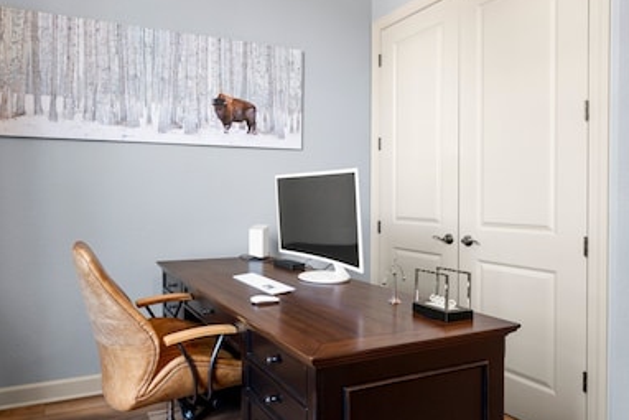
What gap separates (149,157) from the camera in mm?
2458

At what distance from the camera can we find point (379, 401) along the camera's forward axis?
47.4 inches

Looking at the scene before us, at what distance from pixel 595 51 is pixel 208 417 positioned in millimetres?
2484

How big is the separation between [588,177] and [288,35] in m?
1.86

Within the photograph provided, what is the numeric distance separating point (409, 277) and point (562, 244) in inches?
38.7

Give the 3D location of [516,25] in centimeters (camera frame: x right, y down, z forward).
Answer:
(98, -94, 248)

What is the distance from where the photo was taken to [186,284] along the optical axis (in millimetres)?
1938

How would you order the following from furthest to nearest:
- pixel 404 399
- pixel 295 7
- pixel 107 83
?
1. pixel 295 7
2. pixel 107 83
3. pixel 404 399

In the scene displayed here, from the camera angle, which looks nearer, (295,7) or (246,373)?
(246,373)

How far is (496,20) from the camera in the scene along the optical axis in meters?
2.56

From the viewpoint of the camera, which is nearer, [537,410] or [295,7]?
[537,410]

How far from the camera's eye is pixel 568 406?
7.58 ft

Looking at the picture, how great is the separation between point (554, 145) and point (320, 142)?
1.33 m

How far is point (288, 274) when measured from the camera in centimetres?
221

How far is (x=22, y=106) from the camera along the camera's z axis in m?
2.08

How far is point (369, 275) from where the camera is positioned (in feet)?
10.9

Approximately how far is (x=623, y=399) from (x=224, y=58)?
8.49 feet

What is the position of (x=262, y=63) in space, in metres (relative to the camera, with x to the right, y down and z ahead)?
(-0.36, -0.94, 2.82)

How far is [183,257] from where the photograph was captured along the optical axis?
259 cm

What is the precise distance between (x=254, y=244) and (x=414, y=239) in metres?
1.09

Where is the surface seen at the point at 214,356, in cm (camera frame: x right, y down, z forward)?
(-36, 52, 152)

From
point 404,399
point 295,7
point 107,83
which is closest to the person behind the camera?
point 404,399
